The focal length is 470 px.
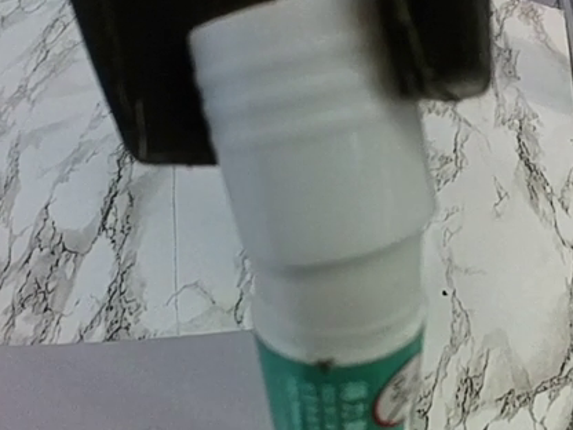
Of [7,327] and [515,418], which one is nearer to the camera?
[515,418]

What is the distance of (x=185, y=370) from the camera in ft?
0.79

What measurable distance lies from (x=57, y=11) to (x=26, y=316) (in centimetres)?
33.9

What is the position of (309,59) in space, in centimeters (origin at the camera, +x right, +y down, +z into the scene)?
(0.1, -1.1, 3.2)

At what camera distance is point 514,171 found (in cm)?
30.5

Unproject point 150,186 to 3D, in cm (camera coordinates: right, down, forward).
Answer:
(-9.1, -1.9, 30.5)

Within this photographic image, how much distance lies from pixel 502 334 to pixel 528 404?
0.04 meters

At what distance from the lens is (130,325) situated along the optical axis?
254mm

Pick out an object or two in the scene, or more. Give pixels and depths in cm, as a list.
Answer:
- glue stick (340,392): 4.8 cm

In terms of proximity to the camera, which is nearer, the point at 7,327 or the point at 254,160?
the point at 254,160

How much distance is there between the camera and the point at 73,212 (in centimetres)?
29.5

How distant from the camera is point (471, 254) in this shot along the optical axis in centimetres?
27.2

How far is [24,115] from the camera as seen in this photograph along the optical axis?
0.35 meters

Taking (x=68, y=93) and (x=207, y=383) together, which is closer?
(x=207, y=383)

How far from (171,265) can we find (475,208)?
7.76 inches

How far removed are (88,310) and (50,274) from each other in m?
0.04

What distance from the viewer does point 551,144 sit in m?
0.32

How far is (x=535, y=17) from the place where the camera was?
41.5 cm
